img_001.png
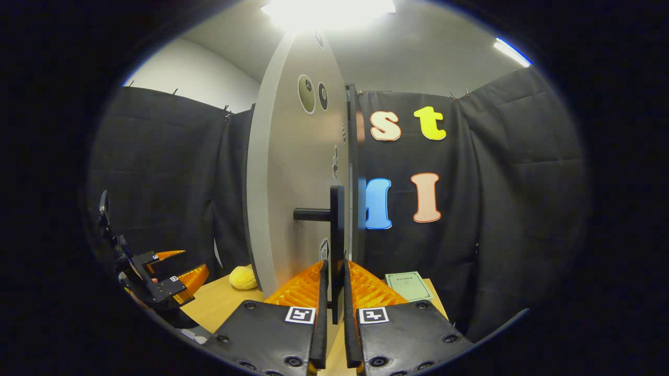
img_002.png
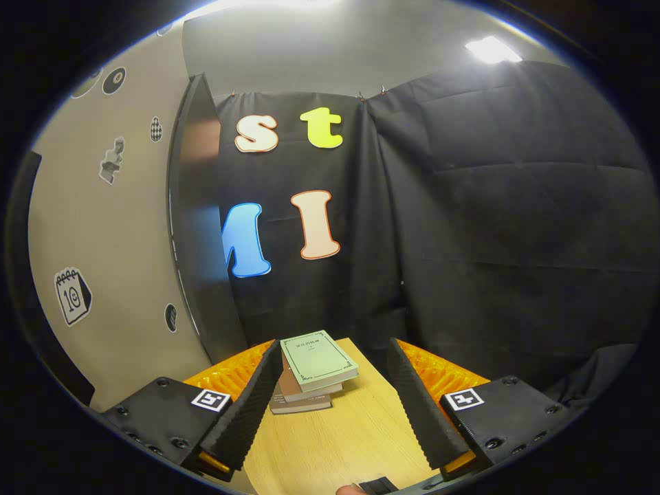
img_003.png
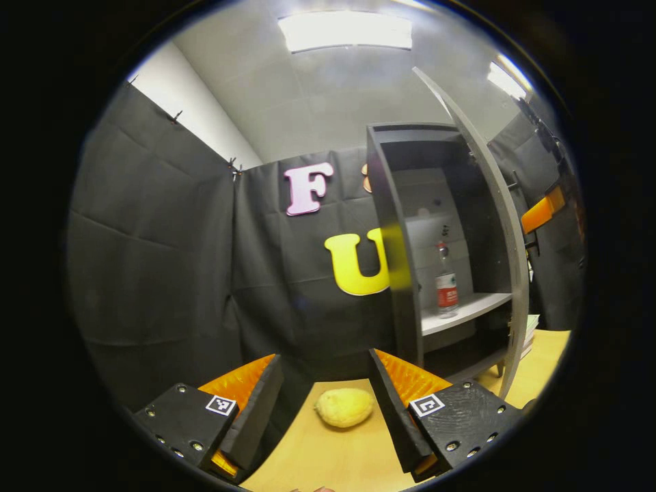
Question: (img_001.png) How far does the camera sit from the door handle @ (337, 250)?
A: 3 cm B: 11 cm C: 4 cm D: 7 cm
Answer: B

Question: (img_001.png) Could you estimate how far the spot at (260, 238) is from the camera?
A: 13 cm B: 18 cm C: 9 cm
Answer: C

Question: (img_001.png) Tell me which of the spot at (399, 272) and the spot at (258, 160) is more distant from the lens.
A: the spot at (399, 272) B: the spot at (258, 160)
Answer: A

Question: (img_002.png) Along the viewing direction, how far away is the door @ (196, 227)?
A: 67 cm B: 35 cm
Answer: B

